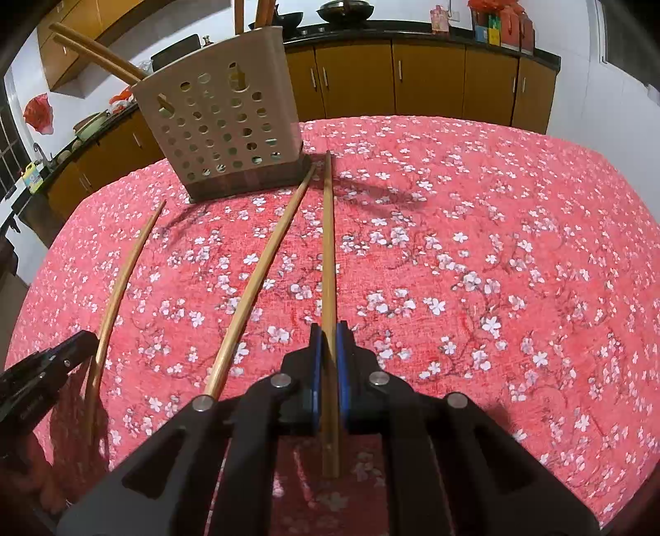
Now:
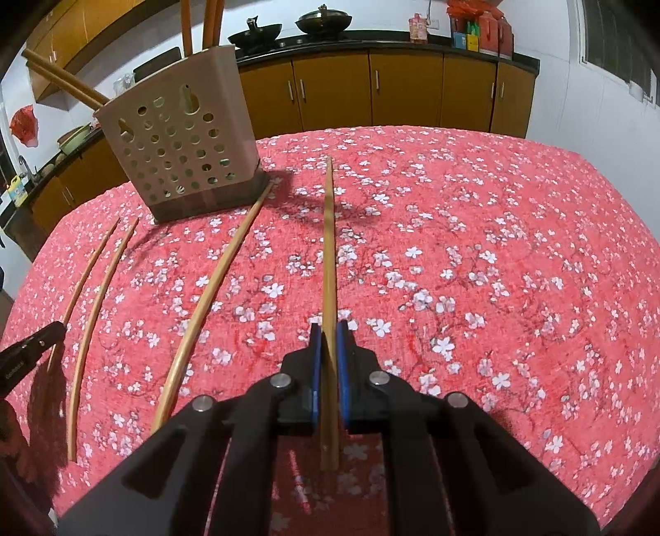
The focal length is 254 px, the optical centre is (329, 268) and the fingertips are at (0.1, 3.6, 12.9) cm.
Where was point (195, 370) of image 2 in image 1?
[251, 349]
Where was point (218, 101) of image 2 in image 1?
[269, 80]
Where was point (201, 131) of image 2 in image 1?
[249, 109]
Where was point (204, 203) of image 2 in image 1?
[246, 182]
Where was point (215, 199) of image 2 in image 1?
[258, 178]
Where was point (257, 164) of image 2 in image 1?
[301, 146]
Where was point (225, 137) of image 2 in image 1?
[273, 116]
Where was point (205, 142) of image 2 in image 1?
[252, 120]
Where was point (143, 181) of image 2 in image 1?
[181, 159]
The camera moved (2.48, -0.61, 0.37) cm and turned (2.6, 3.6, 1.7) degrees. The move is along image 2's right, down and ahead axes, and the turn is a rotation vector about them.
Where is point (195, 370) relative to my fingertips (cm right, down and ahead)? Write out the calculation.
Match in image 1: (251, 349)
Lens distortion: too large to triangulate
Depth by eye ≈ 12.2 cm
Right of the camera ≈ -7.6 cm
Down from the camera ≈ 5.8 cm
From the fingertips = (right, down, depth) − fingertips = (-7.6, 5.8, 12.2) − (0.1, 3.6, 12.9) = (-7.7, 2.2, -0.7) cm
Would closing now pinch that exact spot? no
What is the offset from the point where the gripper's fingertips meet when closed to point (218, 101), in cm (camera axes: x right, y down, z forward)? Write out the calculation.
Match in image 1: (269, 80)
Lens distortion: too large to triangulate
Depth by eye ≈ 14.2 cm
Right of the camera ≈ -8.0 cm
Down from the camera ≈ -12.2 cm
From the fingertips = (right, down, depth) − fingertips = (-8.0, -12.2, 14.2) − (0.1, 3.6, 12.9) = (-8.1, -15.8, 1.3) cm
Would closing now pinch that exact spot? no
